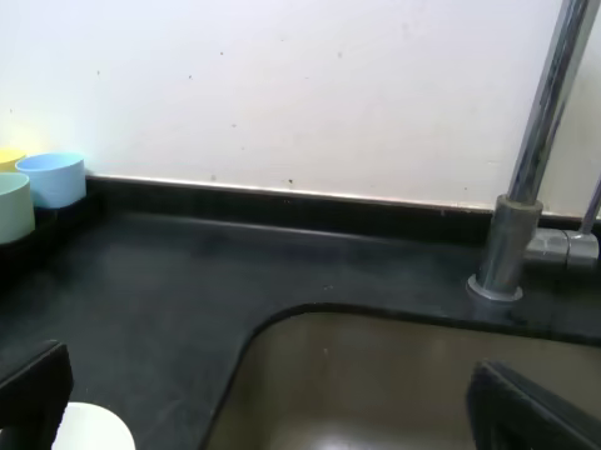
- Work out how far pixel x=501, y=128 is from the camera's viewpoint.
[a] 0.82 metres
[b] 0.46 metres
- [b] 0.46 metres
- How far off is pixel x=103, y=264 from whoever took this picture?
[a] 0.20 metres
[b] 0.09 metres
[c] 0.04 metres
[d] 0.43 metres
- [d] 0.43 metres
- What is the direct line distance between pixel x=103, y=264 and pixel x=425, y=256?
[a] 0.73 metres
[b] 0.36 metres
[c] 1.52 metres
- [b] 0.36 metres
